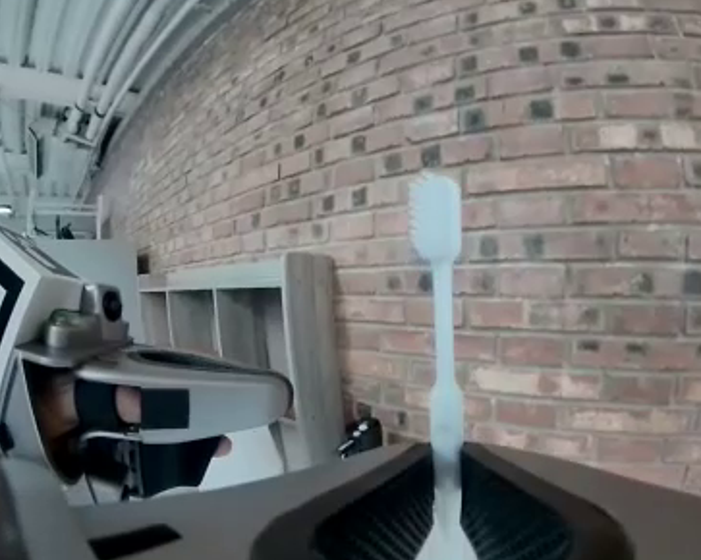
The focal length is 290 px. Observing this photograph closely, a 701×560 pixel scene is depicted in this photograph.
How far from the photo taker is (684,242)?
9.99 inches

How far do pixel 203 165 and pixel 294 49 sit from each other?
52.5cm

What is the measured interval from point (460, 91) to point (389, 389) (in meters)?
0.609

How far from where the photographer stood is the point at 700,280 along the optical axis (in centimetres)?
23.7

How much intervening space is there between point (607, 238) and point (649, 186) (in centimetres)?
11.2

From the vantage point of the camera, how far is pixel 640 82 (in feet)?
0.921

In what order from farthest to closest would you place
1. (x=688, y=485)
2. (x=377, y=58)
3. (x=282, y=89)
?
1. (x=282, y=89)
2. (x=377, y=58)
3. (x=688, y=485)

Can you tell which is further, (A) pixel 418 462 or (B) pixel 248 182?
(B) pixel 248 182

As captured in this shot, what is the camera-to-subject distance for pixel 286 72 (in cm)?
79.6

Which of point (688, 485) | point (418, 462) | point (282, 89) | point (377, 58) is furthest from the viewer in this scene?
point (282, 89)

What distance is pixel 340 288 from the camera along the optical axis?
2.166 ft

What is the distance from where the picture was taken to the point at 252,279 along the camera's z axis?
0.624 m

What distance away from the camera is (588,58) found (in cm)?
33.3

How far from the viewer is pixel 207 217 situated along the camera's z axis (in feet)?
3.447

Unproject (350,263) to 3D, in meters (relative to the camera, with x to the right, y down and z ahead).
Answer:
(-0.001, -0.035, 0.641)

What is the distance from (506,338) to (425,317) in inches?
6.14

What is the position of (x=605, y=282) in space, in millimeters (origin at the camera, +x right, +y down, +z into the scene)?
(379, -3, 335)

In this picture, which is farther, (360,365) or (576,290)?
(360,365)

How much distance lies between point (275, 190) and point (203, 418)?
0.741 m

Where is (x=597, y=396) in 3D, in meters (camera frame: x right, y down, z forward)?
(0.385, 0.189, 0.336)

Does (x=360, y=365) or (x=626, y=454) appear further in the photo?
(x=360, y=365)

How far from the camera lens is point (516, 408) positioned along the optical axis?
424mm

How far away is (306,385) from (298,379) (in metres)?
0.027
